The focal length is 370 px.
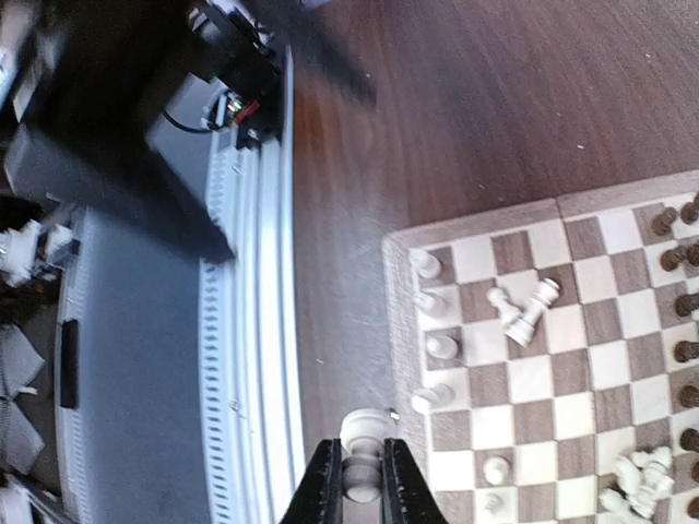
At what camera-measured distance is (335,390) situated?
0.308 meters

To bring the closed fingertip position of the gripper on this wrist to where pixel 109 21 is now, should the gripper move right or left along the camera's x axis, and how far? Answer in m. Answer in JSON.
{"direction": "left", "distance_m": 0.071}

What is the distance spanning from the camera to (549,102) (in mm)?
294

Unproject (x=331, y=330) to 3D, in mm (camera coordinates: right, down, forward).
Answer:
(-20, 63, 325)

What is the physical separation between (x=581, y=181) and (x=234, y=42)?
38.4 cm

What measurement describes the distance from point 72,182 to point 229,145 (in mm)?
400

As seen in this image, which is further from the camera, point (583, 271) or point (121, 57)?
point (583, 271)

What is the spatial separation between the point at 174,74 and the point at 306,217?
0.253 metres

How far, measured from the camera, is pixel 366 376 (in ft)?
0.986

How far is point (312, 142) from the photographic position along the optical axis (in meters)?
0.395

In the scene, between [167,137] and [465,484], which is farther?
[167,137]

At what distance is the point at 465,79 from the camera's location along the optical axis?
337mm

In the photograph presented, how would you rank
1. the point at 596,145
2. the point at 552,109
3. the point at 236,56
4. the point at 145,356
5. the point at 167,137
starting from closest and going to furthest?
1. the point at 596,145
2. the point at 552,109
3. the point at 236,56
4. the point at 145,356
5. the point at 167,137

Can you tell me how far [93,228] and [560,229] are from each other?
711 millimetres

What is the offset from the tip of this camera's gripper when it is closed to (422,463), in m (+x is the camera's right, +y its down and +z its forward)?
(0.048, 0.094, 0.148)

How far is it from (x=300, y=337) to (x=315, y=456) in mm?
259

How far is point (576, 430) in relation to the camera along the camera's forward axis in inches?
7.94

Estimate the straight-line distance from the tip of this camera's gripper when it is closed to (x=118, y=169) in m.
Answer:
0.116

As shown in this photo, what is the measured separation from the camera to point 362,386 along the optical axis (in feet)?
0.984

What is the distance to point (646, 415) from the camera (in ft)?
0.597

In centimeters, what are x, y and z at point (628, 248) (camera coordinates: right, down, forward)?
(19.7, -0.8, 21.6)

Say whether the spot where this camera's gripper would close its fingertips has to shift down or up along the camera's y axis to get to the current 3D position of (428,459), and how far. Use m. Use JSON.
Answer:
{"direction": "down", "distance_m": 0.090}

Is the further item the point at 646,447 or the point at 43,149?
the point at 646,447

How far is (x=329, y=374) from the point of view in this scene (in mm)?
314

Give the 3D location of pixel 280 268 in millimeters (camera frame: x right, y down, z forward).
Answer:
(-74, 8, 365)

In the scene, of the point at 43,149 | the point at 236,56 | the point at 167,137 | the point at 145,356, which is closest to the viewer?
the point at 43,149

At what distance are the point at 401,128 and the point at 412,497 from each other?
1.118 ft
